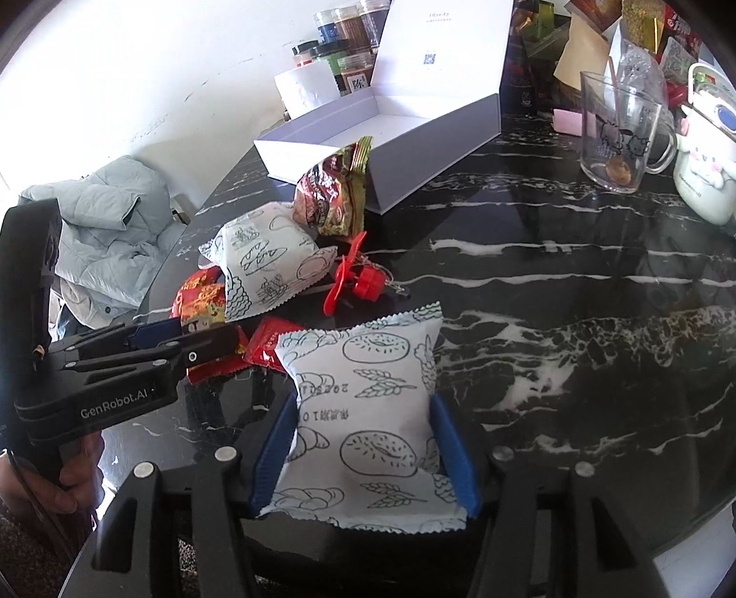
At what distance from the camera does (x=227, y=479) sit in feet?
0.199

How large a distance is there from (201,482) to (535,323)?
0.173 metres

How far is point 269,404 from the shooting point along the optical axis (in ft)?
0.528

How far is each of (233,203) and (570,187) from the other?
398 mm

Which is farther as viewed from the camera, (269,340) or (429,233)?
(429,233)

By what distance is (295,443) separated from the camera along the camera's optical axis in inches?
3.81

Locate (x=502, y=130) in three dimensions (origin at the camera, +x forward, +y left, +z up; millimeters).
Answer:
(316, -179, 228)

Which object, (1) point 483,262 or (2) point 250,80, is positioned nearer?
(1) point 483,262

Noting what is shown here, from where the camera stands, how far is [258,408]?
0.529ft

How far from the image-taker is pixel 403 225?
0.757ft

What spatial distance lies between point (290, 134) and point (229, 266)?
0.927 ft

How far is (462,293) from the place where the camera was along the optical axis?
0.177 meters

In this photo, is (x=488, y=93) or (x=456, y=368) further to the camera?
(x=488, y=93)

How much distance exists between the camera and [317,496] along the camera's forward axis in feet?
0.283

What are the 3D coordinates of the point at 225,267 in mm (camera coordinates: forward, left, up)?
(177, 94, 22)

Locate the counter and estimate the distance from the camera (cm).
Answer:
(581, 324), 14.1 cm

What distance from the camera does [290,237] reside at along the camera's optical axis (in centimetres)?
18.9

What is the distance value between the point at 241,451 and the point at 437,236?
19.0cm
